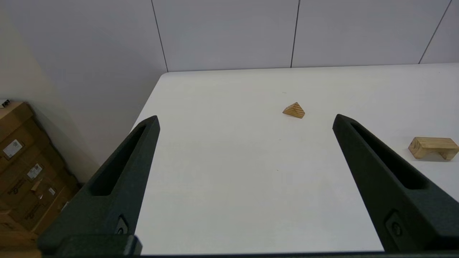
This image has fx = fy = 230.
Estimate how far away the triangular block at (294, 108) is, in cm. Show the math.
Physical size ≈ 4.1 cm
Edges: (287, 106), (304, 112)
Apparent size = √((304 - 287)² + (112 - 106)²) = 18 px
Distance from the camera = focal length · physical size / apparent size = 230 · 4.1 / 18 = 52.4 cm
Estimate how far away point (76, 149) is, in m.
0.961
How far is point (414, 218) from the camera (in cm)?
6.8
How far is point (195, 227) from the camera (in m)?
0.337
